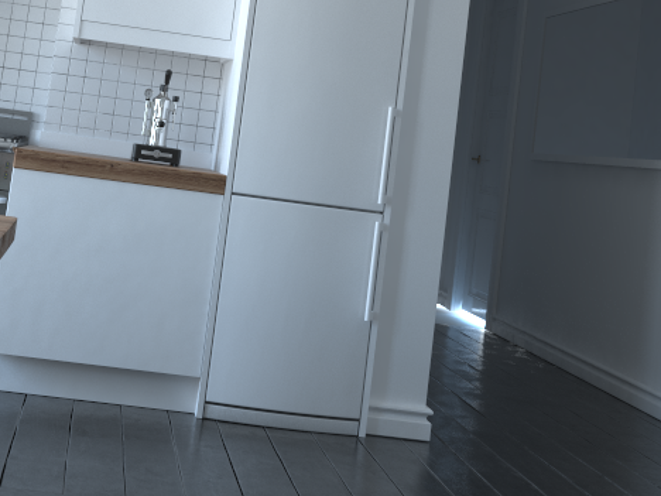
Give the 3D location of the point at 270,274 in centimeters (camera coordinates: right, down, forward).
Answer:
(-22, 10, 467)

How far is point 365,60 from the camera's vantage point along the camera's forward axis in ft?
15.3

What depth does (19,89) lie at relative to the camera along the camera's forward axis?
208 inches

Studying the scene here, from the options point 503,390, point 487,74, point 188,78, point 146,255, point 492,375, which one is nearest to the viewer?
point 146,255

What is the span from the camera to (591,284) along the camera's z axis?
279 inches

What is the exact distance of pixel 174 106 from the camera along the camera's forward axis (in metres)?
5.00

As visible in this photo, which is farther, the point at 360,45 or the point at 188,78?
the point at 188,78

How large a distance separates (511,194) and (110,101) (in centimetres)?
391

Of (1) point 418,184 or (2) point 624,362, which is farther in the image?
(2) point 624,362

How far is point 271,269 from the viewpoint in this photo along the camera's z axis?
4670 millimetres

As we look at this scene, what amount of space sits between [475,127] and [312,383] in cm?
505

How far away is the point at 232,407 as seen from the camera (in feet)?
15.4

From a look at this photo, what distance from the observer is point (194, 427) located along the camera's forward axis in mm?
4535

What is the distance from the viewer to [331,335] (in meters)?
4.74

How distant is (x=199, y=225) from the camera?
4634 millimetres

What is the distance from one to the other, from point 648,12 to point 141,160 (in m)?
2.90

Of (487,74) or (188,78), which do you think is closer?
(188,78)

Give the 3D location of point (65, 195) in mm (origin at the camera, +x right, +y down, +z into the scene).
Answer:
(-966, -182, 4536)

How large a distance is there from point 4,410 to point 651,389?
324 centimetres

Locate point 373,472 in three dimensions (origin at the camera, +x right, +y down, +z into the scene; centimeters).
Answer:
(13, 71, 431)

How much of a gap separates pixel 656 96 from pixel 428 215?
209 centimetres

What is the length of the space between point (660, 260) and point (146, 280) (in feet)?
9.20

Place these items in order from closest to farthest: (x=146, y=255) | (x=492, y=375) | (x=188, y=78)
(x=146, y=255) < (x=188, y=78) < (x=492, y=375)
